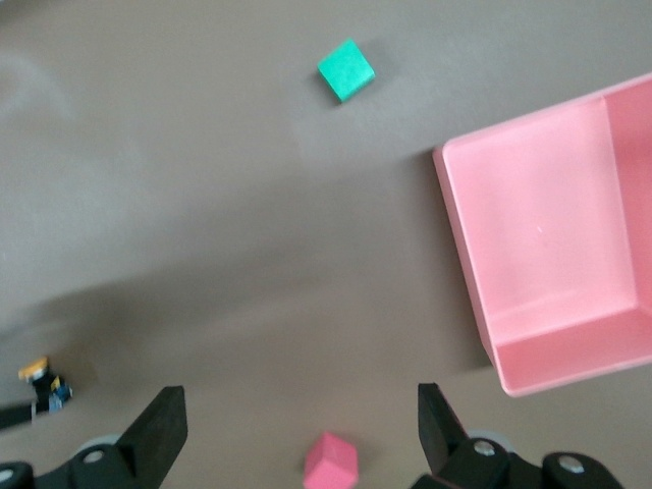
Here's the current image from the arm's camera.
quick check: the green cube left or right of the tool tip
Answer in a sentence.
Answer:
The answer is right.
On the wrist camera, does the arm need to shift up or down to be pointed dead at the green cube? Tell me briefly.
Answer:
Up, toward the green cube.
